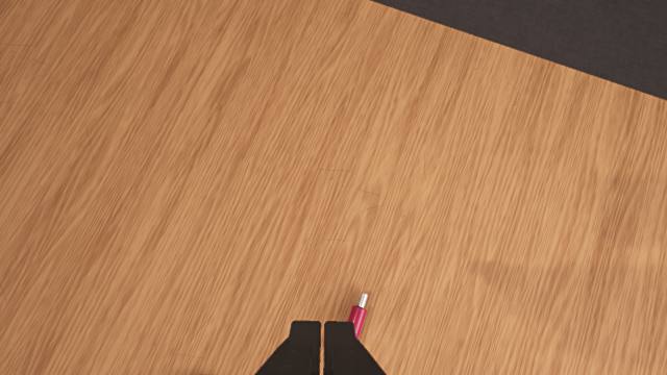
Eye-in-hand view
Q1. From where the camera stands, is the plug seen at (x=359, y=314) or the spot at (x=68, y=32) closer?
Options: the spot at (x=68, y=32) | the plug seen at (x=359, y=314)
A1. the plug seen at (x=359, y=314)

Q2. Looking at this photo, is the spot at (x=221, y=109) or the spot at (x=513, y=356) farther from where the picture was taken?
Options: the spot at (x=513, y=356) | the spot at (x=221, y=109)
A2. the spot at (x=221, y=109)

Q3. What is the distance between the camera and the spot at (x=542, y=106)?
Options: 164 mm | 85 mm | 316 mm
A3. 316 mm

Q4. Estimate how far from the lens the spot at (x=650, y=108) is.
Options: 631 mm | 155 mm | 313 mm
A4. 313 mm

